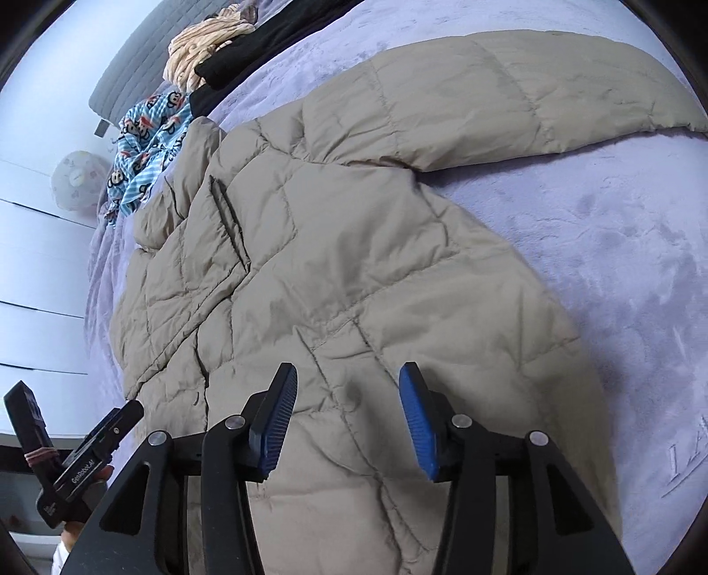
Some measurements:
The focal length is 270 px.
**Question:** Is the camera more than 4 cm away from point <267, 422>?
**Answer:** Yes

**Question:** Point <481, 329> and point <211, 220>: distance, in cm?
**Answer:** 24.6 cm

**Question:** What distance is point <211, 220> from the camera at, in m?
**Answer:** 0.234 m

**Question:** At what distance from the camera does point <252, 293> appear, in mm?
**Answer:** 204 mm

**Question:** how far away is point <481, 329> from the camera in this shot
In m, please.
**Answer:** 0.117 m

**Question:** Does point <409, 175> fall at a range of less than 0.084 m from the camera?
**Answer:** No

